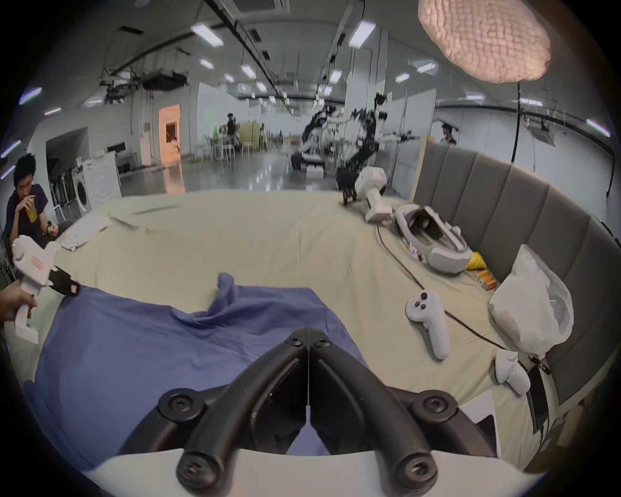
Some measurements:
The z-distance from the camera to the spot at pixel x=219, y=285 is 25.5 centimetres.
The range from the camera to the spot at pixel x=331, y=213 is 61.7 centimetres.
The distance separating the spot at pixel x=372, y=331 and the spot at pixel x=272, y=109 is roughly 701.4 centimetres.
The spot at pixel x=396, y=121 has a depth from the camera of 254.6 centimetres.
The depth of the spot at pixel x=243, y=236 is 43.9 centimetres.
